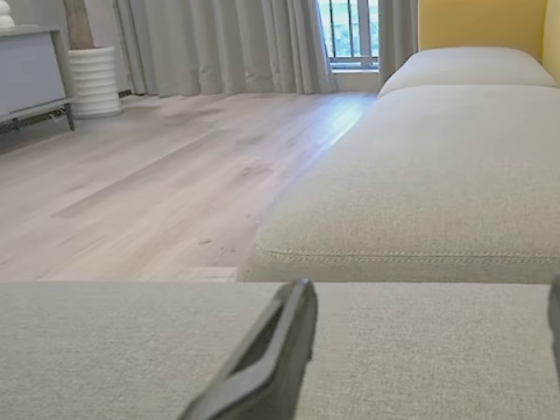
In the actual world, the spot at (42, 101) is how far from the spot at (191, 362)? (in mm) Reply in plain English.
distance from the spot at (42, 101) to the spot at (191, 362) is roughly 2865 mm

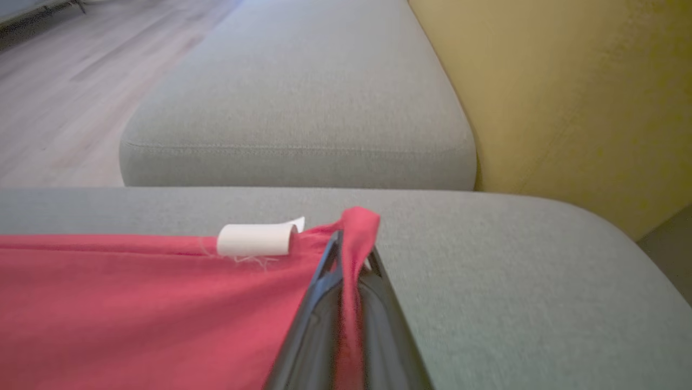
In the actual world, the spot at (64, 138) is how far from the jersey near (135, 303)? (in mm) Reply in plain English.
distance from the spot at (64, 138) to the jersey near (135, 303) is roughly 1211 mm

